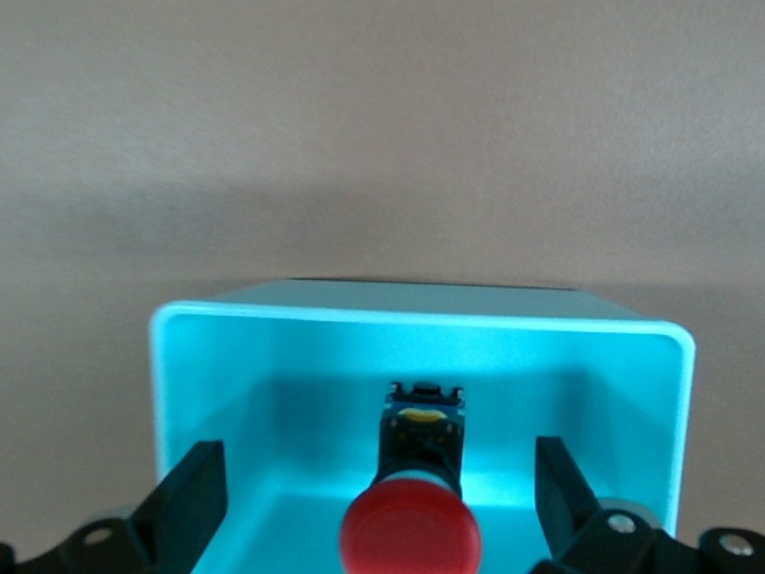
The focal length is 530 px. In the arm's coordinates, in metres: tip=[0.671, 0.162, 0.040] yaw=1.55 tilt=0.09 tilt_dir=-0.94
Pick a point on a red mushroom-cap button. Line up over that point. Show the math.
Red mushroom-cap button: pixel (409, 534)
Where the gripper would land: (382, 451)
Gap right in the image ≈ 0.011 m
Gap up in the image ≈ -0.006 m
Image right, in the arm's axes = (cos(yaw), sin(yaw)) = (cos(1.55), sin(1.55)) = (0.021, 1.000)
Image up, in the arm's axes = (-sin(yaw), cos(yaw)) = (-1.000, 0.021)
Move = gap right × image right + gap up × image up = 0.011 × (0.021, 1.000) + (-0.006) × (-1.000, 0.021) = (0.006, 0.011) m
Goal = tip + move = (0.671, 0.162) + (0.006, 0.011) = (0.677, 0.173) m
Distance to move = √(0.006² + 0.011²) = 0.013 m
Lined up to begin with (within 0.02 m)? 0.013 < 0.02, so yes
